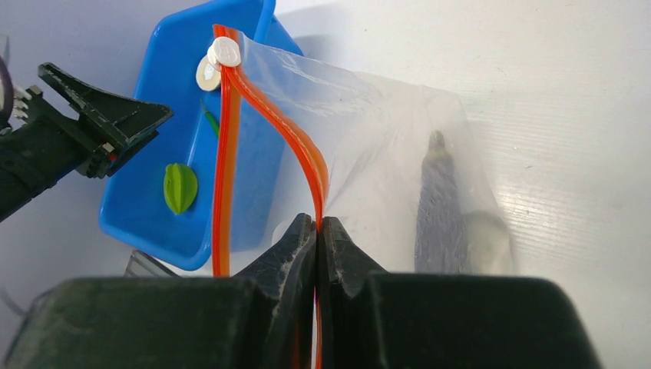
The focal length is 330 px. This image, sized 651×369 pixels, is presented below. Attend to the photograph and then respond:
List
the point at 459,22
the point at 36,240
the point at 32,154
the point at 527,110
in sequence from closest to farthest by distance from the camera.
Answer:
the point at 32,154, the point at 527,110, the point at 459,22, the point at 36,240

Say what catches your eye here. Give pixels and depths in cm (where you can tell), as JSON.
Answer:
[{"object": "clear zip-top bag", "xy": [369, 138]}, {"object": "dark purple long food", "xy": [438, 200], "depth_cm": 37.1}, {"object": "white slider", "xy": [224, 52]}, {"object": "red zipper", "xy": [295, 147]}]

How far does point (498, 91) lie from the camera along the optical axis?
1.209 feet

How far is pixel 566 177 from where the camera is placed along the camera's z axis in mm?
316

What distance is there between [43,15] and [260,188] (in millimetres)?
442

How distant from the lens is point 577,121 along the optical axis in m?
0.321

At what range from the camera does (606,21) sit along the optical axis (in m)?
0.326

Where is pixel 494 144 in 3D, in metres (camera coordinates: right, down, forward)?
(0.187, -0.042, 0.359)

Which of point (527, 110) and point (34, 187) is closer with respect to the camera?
point (34, 187)

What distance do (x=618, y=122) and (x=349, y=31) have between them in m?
0.356

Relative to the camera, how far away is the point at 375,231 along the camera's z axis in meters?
0.404

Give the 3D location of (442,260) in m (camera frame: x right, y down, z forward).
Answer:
(0.129, 0.083, 0.355)

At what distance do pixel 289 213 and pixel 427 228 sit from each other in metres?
0.204

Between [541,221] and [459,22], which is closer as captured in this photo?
[541,221]

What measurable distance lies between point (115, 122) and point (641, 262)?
0.497 metres

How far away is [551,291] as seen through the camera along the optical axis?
0.034 m

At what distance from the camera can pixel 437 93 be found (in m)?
0.405

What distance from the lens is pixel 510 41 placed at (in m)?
0.373
